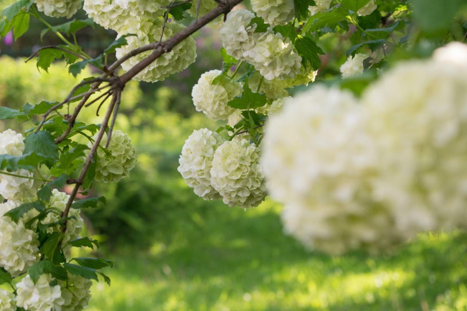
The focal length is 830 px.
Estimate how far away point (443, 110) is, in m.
0.53
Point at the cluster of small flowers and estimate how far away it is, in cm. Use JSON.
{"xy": [223, 168], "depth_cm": 89.2}
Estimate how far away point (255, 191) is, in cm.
91.6
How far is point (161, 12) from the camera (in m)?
0.90
